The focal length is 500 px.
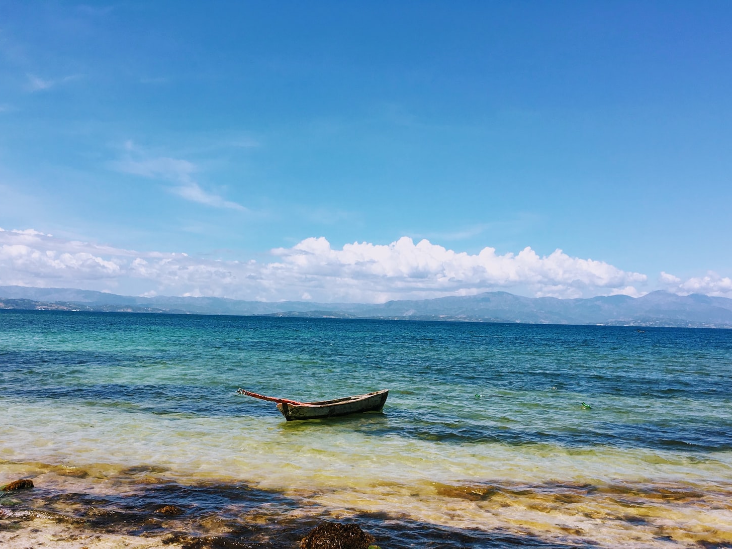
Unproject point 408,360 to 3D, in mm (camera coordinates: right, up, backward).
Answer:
(4832, -9823, -56327)

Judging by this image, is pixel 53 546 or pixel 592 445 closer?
pixel 53 546

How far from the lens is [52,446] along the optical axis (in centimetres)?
1715

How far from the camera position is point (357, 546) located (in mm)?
9561

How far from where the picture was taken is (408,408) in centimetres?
2707

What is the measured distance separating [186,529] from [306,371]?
107ft

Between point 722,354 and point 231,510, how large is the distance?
284ft

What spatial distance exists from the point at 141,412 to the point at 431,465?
1480 cm

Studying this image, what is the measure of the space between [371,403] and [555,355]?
48610 millimetres

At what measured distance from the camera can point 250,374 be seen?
39.6 m

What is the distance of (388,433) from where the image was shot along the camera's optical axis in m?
21.3

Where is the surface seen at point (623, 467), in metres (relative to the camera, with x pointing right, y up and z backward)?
(8.70, -6.56, -16.90)

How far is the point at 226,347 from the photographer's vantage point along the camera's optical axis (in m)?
67.4

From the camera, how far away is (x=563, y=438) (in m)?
20.9

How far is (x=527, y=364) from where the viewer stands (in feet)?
176

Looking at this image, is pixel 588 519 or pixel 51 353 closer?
pixel 588 519

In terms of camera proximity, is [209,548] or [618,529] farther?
[618,529]

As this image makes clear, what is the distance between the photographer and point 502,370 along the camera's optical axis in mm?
46406

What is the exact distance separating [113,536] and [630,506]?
40.8ft

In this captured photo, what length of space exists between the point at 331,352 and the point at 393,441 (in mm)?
45792

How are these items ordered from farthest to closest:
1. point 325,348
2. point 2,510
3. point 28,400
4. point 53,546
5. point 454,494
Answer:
1. point 325,348
2. point 28,400
3. point 454,494
4. point 2,510
5. point 53,546

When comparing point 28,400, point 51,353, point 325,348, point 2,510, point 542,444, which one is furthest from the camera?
point 325,348

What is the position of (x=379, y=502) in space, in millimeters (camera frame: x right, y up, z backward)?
(348, -5837, -12720)
